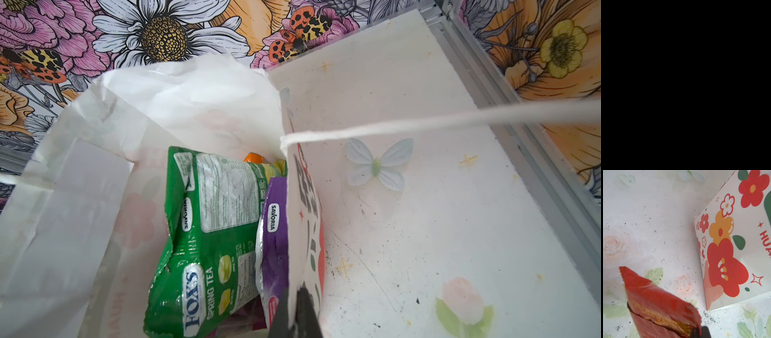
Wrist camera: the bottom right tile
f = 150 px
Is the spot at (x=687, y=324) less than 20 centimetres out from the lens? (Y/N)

Y

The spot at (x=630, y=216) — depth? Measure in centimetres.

about 32.0 centimetres

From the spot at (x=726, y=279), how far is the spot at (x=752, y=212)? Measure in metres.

about 0.101 metres

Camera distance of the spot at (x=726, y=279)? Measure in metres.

about 0.232 metres

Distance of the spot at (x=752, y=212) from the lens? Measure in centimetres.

about 18.0 centimetres

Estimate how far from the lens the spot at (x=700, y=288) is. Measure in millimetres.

about 318 millimetres

